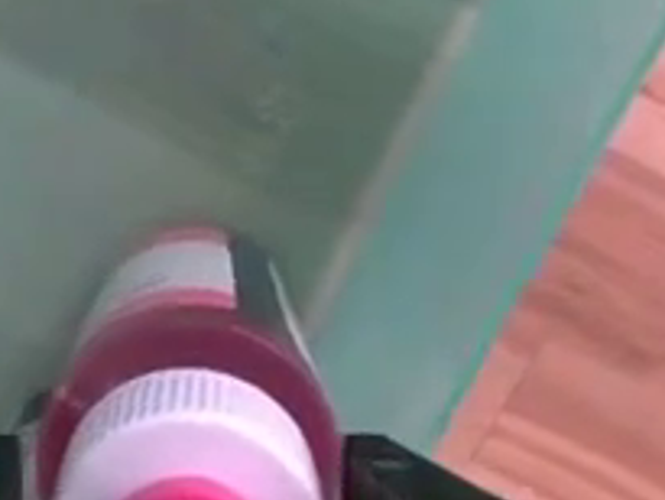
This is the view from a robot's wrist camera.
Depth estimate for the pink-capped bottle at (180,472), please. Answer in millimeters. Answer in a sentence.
From the lens, the pink-capped bottle at (180,472) is about 102 millimeters away.

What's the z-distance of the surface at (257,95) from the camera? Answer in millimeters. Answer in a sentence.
From the viewpoint of this photo, the surface at (257,95) is 200 millimeters away.

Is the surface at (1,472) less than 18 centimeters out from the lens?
yes

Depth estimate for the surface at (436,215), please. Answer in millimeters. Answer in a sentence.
The surface at (436,215) is at a depth of 195 millimeters.

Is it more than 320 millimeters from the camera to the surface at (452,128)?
no

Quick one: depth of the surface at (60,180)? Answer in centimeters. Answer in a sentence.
Looking through the camera, the surface at (60,180) is about 19.8 centimeters away.

